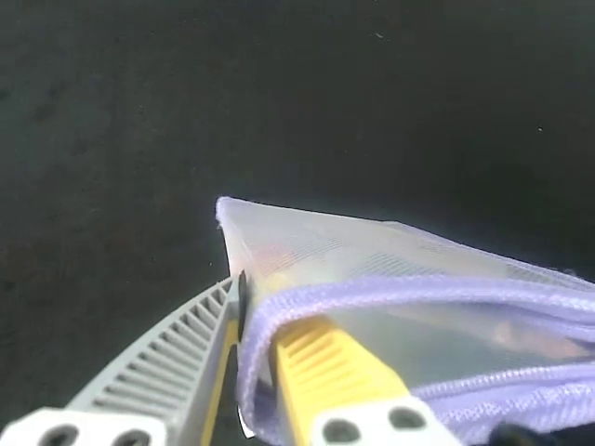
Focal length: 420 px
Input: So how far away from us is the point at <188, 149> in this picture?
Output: 332 millimetres
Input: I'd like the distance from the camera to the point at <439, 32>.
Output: 360 millimetres
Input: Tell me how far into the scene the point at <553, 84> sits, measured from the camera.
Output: 354 millimetres
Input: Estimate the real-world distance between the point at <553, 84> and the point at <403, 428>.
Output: 374 millimetres
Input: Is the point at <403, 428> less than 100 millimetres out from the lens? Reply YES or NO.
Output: YES
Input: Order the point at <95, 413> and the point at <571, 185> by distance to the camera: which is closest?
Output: The point at <95, 413>
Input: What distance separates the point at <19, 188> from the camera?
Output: 321 millimetres
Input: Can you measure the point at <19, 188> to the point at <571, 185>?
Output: 429 millimetres
